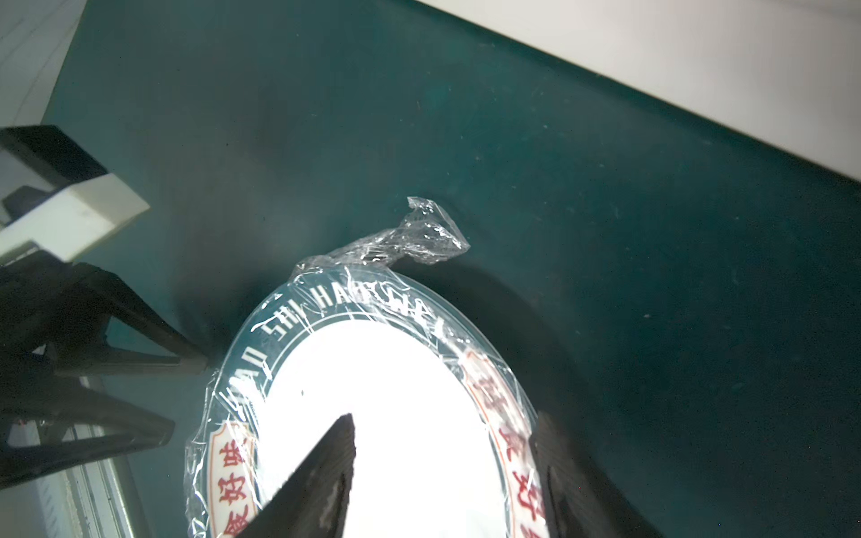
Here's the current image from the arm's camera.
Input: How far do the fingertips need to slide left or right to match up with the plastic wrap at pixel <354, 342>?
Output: Left by 1.8 inches
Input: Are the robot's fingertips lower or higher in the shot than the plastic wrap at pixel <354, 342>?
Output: Lower
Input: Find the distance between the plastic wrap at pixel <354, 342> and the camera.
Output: Roughly 6.2 inches
